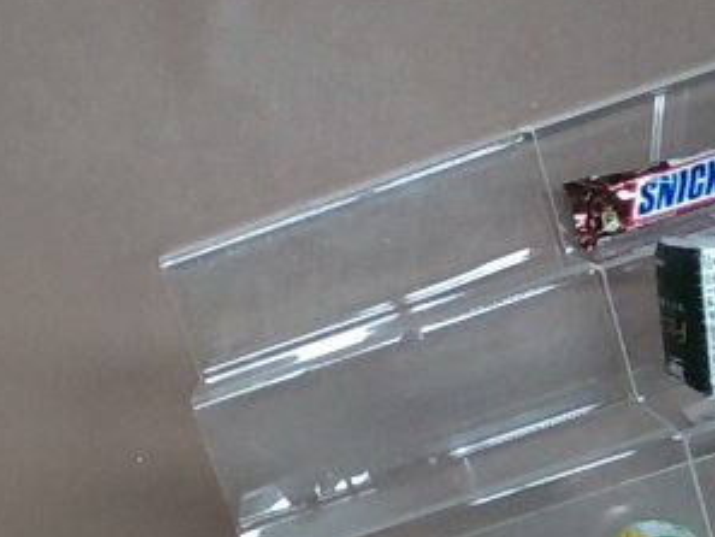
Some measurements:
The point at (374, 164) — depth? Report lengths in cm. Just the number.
58.1
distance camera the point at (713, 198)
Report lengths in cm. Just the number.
52.5
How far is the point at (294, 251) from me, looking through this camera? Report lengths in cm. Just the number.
58.2
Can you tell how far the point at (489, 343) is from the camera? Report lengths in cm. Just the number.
59.8
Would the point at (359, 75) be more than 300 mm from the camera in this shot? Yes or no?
yes
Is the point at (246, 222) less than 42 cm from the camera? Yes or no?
no
